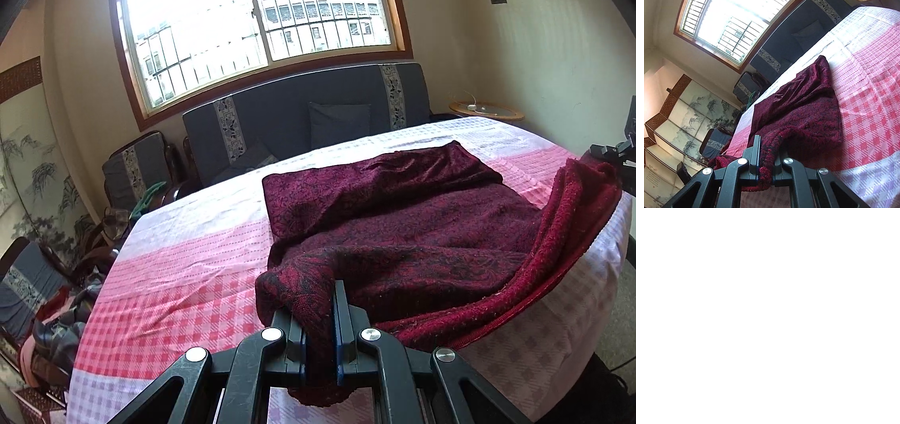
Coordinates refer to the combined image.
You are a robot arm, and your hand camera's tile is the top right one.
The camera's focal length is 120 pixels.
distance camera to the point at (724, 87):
230cm.
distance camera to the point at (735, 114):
238cm.
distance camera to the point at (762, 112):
50cm.
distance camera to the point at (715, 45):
186cm.
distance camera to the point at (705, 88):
215cm.
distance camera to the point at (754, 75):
184cm.
